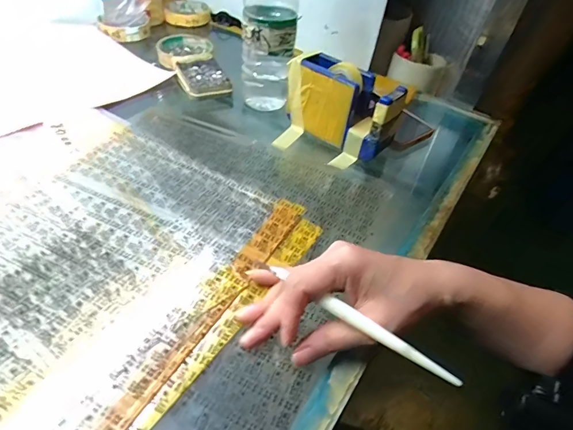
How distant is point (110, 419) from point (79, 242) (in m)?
0.15

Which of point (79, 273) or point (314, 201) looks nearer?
point (79, 273)

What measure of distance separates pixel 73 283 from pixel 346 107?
1.034 ft

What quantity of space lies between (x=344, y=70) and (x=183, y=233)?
0.25 metres

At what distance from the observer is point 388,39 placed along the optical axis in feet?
1.97

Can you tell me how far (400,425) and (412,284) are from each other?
0.31 metres

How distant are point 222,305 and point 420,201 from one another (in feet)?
1.63

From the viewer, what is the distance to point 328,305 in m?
0.25

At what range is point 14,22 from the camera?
22.60 inches

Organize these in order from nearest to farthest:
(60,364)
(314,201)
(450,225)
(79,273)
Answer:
(60,364), (79,273), (314,201), (450,225)

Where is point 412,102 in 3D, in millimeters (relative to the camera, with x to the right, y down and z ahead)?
(201, -179, 594)

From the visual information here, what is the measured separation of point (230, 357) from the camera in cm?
26.0

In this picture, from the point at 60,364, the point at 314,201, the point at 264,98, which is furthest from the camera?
the point at 264,98

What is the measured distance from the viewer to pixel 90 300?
0.27 metres

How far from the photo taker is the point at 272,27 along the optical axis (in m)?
0.42

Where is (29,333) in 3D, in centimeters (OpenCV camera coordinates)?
(-17.4, 8.0, 25.2)

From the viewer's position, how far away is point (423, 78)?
61.8 cm

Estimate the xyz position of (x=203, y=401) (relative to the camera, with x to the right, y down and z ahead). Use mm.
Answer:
(-53, 119, 237)

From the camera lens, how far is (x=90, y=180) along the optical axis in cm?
36.2

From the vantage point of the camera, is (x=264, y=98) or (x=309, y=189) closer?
(x=309, y=189)

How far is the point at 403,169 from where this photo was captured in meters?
0.70

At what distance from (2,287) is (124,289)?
0.287 ft
